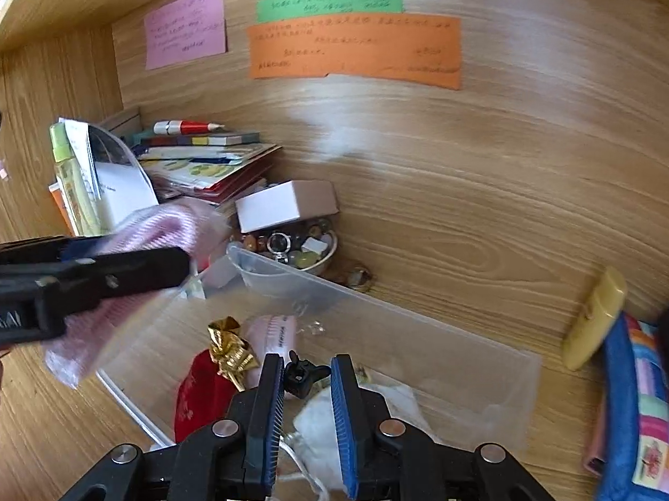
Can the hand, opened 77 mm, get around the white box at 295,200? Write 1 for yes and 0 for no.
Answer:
1
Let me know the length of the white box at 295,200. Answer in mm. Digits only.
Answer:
97
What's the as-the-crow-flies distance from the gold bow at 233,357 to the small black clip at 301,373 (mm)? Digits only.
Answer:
89
